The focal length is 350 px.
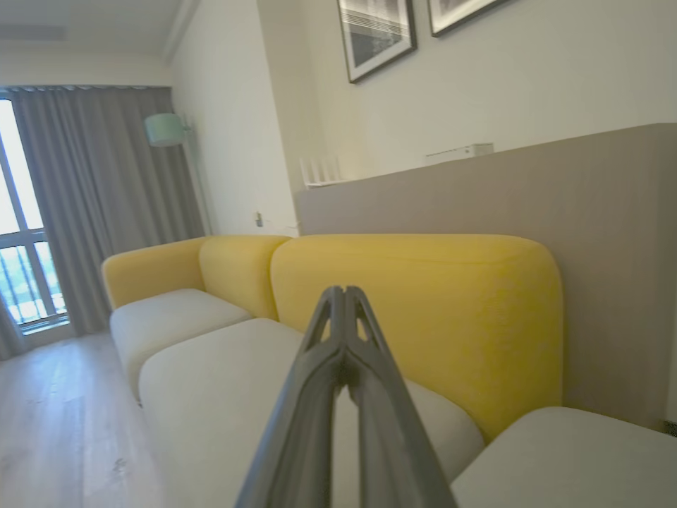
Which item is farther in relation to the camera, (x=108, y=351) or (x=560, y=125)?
(x=108, y=351)

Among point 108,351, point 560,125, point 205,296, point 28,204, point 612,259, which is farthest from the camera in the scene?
point 28,204

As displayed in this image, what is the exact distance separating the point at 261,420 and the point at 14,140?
3.510m

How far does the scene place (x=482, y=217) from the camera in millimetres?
1029

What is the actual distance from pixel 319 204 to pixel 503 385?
3.971 ft

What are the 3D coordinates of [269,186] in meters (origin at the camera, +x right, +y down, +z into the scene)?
(-0.418, -0.406, 2.101)

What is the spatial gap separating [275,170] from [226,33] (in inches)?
36.55

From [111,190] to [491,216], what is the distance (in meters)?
3.283

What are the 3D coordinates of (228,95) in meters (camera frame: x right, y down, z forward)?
(-0.725, -1.043, 2.300)

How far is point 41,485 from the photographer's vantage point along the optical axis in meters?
1.165

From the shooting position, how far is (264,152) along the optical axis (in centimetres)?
206.3

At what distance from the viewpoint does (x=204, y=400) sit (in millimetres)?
908

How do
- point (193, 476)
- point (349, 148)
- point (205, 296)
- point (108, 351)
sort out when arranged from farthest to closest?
point (108, 351)
point (205, 296)
point (349, 148)
point (193, 476)

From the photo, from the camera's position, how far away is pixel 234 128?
7.634 feet

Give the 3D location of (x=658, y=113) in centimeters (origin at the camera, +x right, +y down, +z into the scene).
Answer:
(81.8, -36.0, 85.3)

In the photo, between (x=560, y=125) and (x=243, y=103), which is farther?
(x=243, y=103)

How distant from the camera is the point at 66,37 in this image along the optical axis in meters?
2.676

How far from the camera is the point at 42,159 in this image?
281.2 cm

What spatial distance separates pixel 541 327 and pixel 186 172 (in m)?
3.471

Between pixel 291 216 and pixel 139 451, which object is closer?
pixel 139 451

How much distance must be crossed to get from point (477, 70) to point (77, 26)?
2996 mm

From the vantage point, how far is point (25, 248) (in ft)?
9.407

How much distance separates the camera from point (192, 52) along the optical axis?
268.4 centimetres
